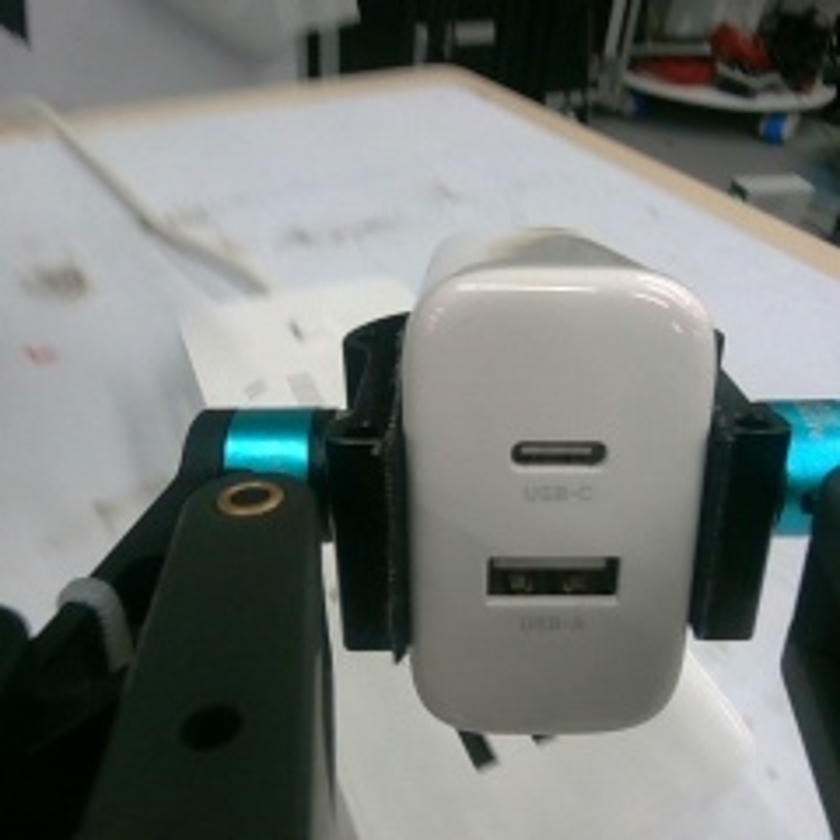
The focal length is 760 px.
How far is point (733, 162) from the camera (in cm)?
230.2
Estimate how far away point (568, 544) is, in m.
0.088
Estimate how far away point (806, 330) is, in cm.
35.7
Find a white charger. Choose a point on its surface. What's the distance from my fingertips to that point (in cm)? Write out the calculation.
Where the fingertips would meet: at (524, 463), depth ≈ 11.2 cm
White charger: at (561, 344), depth ≈ 8.1 cm
Ahead = object depth - fingertip depth = 8.1 - 11.2 = -3.1 cm
Right of the fingertips ≈ 0.1 cm
Down from the fingertips ≈ -1.4 cm
Total distance = sqrt(ahead^2 + right^2 + down^2) = sqrt((-3.1)^2 + 0.1^2 + (-1.4)^2) = 3.4 cm
